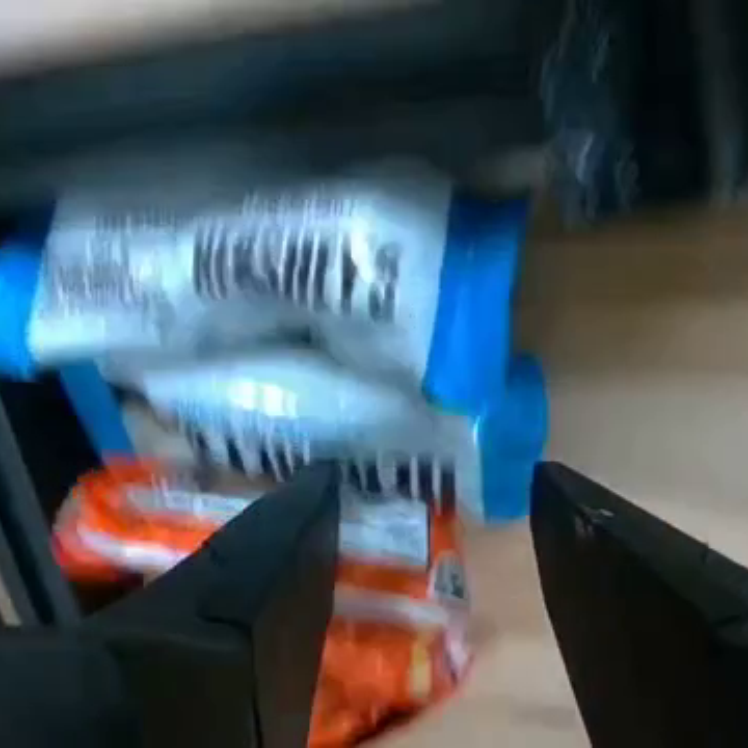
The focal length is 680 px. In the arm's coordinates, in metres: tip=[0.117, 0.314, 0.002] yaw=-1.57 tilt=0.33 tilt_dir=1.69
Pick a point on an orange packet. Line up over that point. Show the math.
Orange packet: at (372, 584)
Spot straight below the gripper: (442, 497)
Error right in the picture ≈ -0.012 m
Error up in the picture ≈ -0.022 m
Picture right, in the arm's axes = (cos(yaw), sin(yaw)) = (cos(-1.57), sin(-1.57)) = (0.001, -1.000)
Picture up, in the arm's axes = (-sin(yaw), cos(yaw)) = (1.000, 0.001)
Move = error right × picture right + error up × picture up = -0.012 × (0.001, -1.000) + (-0.022) × (1.000, 0.001) = (-0.022, 0.012) m
Goal = tip + move = (0.117, 0.314) + (-0.022, 0.012) = (0.095, 0.326) m
Length of the move = √((-0.022)² + 0.012²) = 0.025 m
Lined up before moving (within 0.02 m)? 0.025 ≥ 0.02, so no
